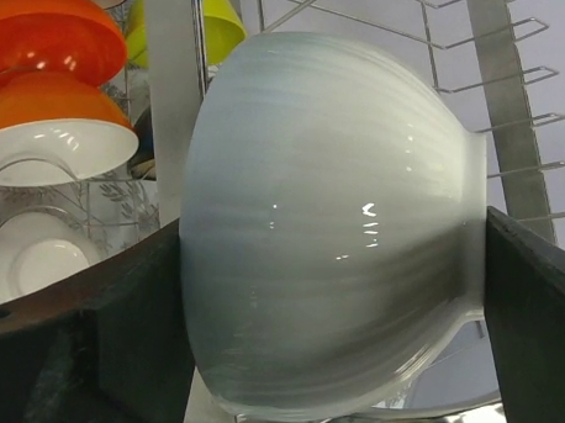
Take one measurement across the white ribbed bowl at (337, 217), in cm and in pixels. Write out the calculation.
Actual size ≈ 7.1 cm
Edge pixels: (179, 223), (484, 232)
Apparent size = sqrt((484 - 179)^2 + (232 - 223)^2) = 305 px
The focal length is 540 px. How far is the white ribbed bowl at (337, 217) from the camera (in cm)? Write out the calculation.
Distance = focal length * actual size / apparent size = 540 * 7.1 / 305 = 12.6 cm
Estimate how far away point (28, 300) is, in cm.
7.8
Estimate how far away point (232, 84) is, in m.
0.127
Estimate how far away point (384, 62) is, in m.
0.132
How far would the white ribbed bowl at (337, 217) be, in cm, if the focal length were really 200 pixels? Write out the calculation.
Distance = focal length * actual size / apparent size = 200 * 7.1 / 305 = 4.7 cm
